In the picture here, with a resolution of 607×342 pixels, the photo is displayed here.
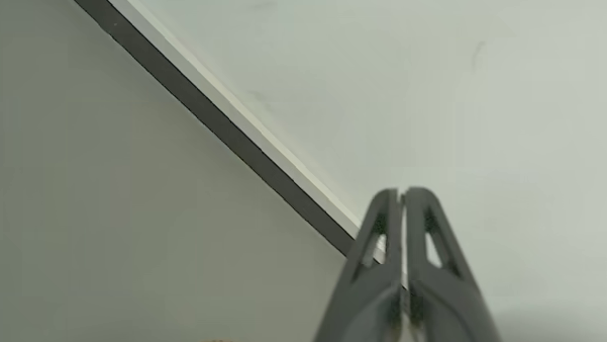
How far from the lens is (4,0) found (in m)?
0.618

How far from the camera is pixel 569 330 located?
75.7 centimetres

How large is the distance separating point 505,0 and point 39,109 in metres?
0.523

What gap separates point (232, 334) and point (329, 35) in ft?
1.233

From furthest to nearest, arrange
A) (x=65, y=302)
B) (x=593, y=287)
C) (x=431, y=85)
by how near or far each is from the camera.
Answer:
(x=593, y=287)
(x=431, y=85)
(x=65, y=302)

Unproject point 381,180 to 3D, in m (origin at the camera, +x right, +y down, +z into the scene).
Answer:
(0.112, 0.014, 0.701)

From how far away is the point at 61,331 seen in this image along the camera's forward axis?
1.629 feet

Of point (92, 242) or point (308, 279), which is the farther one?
point (308, 279)

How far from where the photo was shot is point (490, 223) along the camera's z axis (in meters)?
0.686

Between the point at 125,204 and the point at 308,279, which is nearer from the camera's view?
the point at 125,204

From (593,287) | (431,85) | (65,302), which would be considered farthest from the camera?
(593,287)

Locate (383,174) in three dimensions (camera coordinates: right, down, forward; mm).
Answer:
(114, 5, 695)

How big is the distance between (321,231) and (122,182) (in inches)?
12.00

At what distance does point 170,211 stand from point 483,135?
40.2cm

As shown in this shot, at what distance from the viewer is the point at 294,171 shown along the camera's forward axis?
0.729 meters

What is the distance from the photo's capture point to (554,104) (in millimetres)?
555

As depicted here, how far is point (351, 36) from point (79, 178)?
1.125 feet

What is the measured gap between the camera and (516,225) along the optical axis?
2.209ft

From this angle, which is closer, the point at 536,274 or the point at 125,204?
the point at 125,204

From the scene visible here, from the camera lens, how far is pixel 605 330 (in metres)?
0.732

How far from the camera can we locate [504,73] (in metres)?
0.555

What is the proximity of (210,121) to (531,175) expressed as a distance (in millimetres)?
451

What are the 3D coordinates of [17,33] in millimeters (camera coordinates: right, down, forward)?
(-319, -156, 611)
